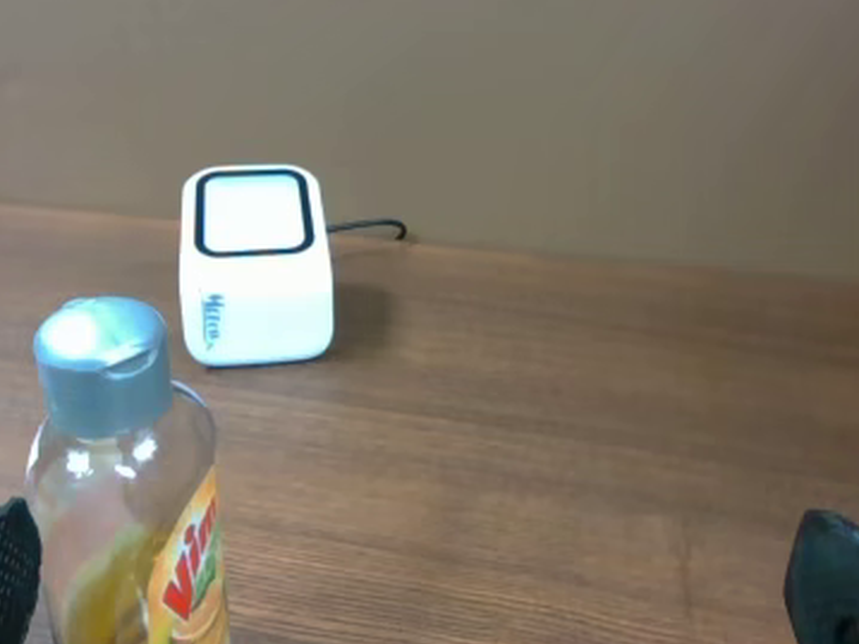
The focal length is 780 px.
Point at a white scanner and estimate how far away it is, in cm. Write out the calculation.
Pixel: (259, 302)
Endpoints: (180, 265), (331, 265)
Apparent span = 331 - 180 = 151 px
Actual span ~ 8.8 cm
Distance from the camera = focal length * actual span / apparent span = 780 * 8.8 / 151 = 45.5 cm
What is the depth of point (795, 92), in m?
0.548
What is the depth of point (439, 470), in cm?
39.1
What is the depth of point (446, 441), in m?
0.413
